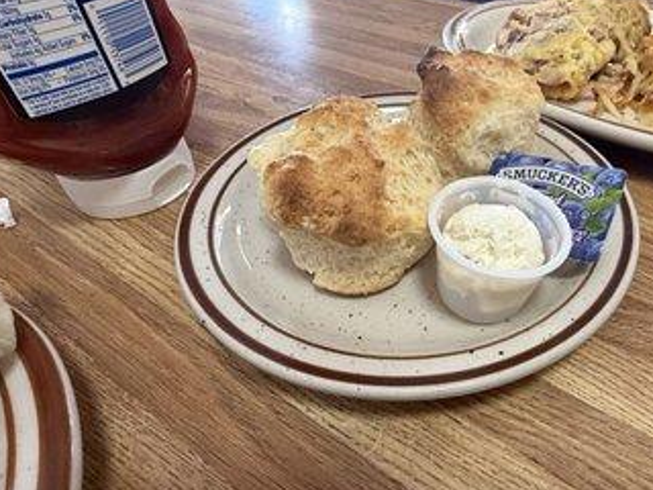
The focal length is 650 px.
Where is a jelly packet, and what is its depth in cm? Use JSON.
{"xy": [572, 194], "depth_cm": 23.1}
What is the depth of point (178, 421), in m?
0.204
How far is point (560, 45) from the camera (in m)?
0.344
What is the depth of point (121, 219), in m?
0.272
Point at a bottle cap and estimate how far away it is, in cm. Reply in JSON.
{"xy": [133, 186], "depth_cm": 26.8}
